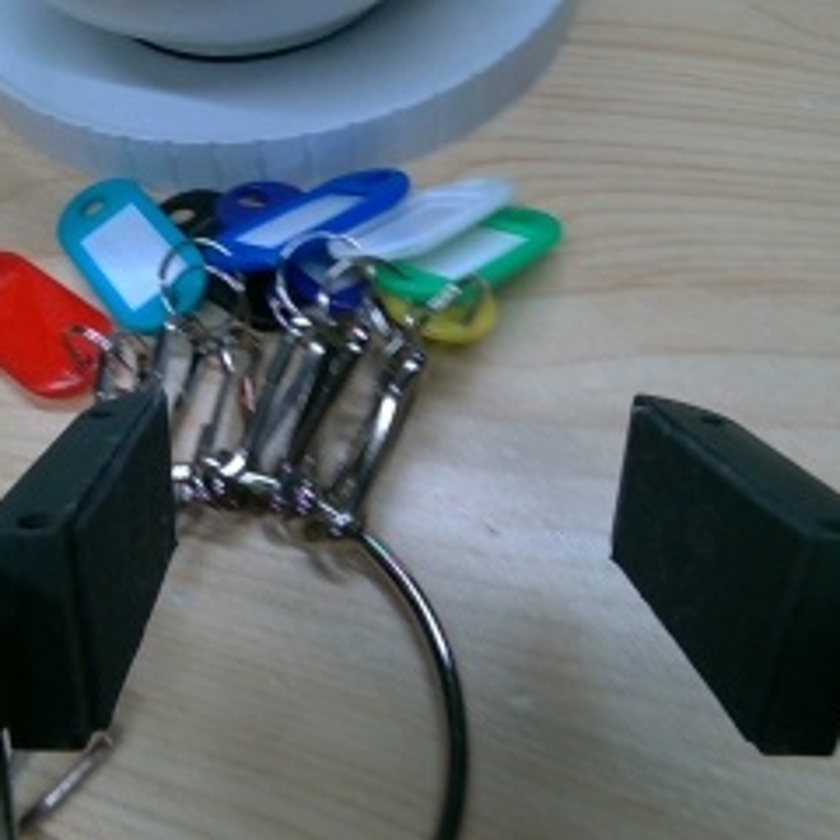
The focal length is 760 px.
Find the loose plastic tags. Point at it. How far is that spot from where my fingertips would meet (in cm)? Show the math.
Where the fingertips would meet: pixel (395, 464), depth ≈ 11.2 cm
Loose plastic tags: pixel (120, 253), depth ≈ 16.2 cm
Ahead = object depth - fingertip depth = 16.2 - 11.2 = 5.0 cm
Right of the fingertips ≈ -5.4 cm
Down from the fingertips ≈ -4.2 cm
Total distance = √(ahead² + right² + down²) = √(5.0² + (-5.4)² + (-4.2)²) = 8.5 cm
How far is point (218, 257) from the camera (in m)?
0.15
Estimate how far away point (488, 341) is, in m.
0.15
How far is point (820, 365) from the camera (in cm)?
14.2
